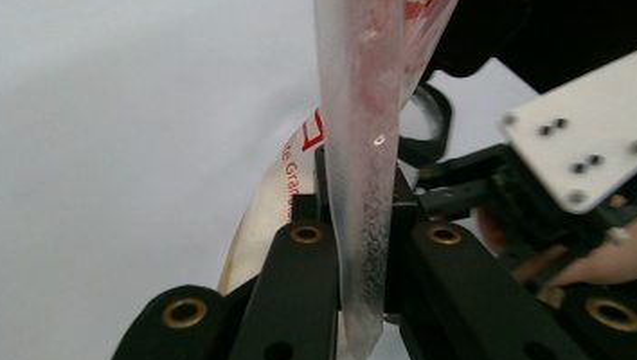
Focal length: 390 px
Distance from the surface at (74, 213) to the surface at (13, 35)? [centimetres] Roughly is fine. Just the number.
15
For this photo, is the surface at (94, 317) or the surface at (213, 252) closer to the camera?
surface at (94, 317)
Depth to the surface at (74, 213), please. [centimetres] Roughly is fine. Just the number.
24
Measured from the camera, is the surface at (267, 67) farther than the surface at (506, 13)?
Yes
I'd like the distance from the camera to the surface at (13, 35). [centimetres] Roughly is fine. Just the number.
27
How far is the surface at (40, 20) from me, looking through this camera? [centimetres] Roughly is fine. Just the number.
29
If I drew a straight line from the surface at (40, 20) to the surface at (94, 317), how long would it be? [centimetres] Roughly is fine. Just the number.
23
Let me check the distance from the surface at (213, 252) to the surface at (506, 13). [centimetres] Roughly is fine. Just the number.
25
